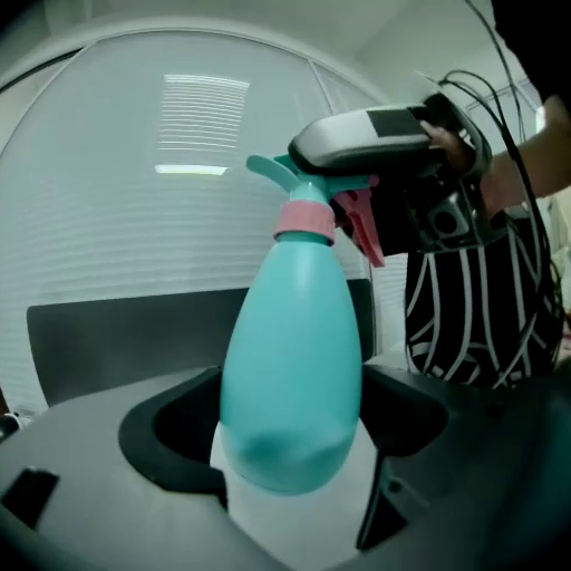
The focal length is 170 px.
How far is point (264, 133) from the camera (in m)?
0.399
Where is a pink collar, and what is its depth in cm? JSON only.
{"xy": [302, 221], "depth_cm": 8.5}
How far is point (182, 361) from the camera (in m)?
0.242
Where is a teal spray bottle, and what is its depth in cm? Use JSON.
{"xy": [294, 368], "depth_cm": 6.8}
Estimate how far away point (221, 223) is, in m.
0.341
